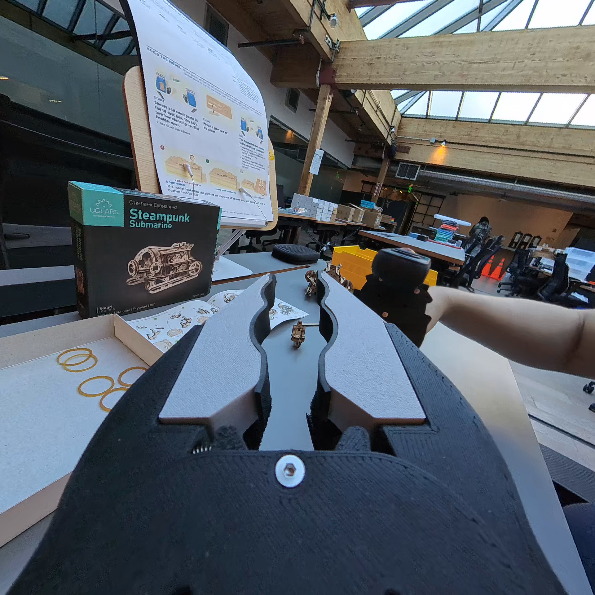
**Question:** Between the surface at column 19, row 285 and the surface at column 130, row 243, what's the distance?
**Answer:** About 20.1 cm, straight-line.

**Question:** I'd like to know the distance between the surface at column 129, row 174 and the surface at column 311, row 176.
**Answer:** Around 424.2 cm.

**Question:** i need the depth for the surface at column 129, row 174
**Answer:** Maybe 108.2 cm.

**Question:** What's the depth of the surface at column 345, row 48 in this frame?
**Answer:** Around 397.0 cm.

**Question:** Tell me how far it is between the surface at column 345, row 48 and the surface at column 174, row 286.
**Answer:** They're about 539.1 cm apart.

